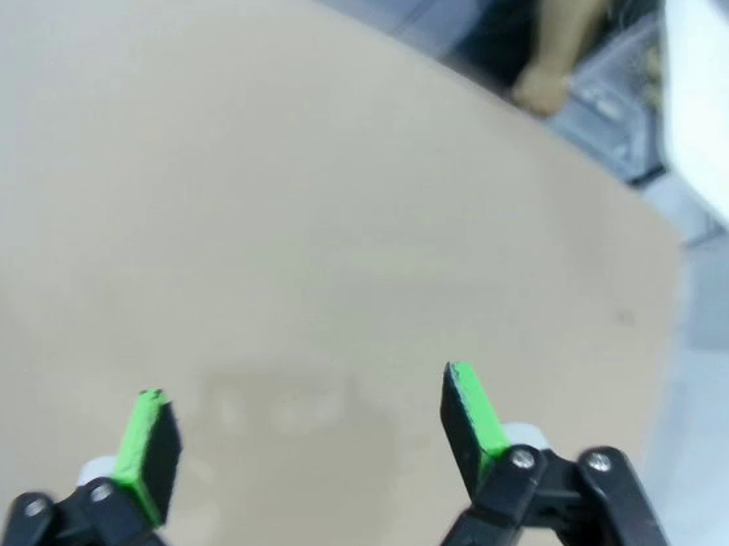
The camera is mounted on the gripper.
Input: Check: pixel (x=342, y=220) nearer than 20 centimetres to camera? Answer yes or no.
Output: No.
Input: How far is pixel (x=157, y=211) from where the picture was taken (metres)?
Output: Approx. 0.354 metres.
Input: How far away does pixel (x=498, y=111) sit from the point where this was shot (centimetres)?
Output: Approx. 44.0 centimetres.
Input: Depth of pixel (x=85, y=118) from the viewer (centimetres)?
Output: Approx. 36.3 centimetres.
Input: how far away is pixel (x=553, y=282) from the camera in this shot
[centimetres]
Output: Approx. 40.1 centimetres.
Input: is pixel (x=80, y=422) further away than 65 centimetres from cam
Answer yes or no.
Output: No.
